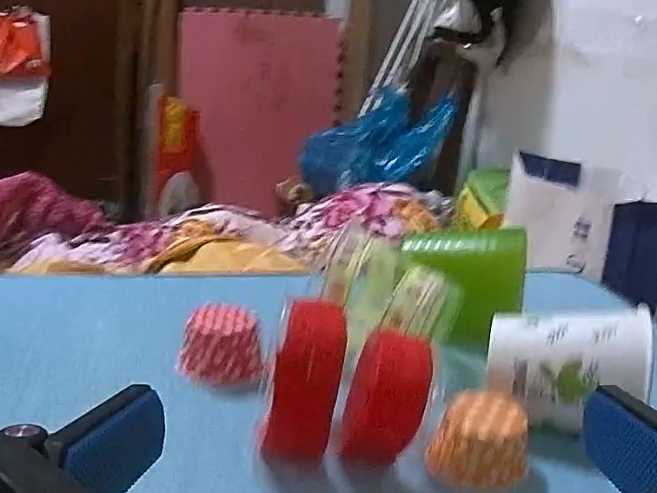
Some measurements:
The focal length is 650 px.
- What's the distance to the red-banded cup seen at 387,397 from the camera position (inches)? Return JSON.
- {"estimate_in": 10.1}
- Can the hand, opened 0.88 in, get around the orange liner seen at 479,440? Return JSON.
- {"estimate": false}
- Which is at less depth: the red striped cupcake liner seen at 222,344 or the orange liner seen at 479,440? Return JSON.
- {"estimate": "orange liner"}
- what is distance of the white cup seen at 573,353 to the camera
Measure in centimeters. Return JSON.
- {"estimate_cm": 28.9}
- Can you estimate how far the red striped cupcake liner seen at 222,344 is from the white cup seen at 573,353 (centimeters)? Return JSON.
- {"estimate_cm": 17.2}
